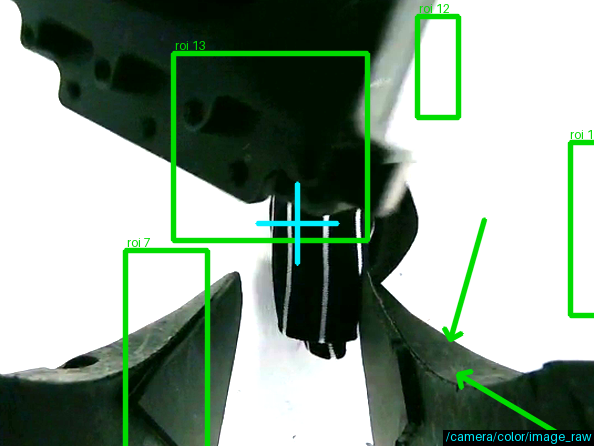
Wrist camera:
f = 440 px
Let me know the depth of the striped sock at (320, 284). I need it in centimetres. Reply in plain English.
The depth is 14.2 cm.
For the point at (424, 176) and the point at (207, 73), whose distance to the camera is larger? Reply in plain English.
Farther: the point at (424, 176)
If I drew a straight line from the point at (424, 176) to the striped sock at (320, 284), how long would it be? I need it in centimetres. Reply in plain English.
Approximately 6.4 cm.
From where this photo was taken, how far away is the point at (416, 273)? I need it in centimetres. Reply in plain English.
17.2 cm from the camera.
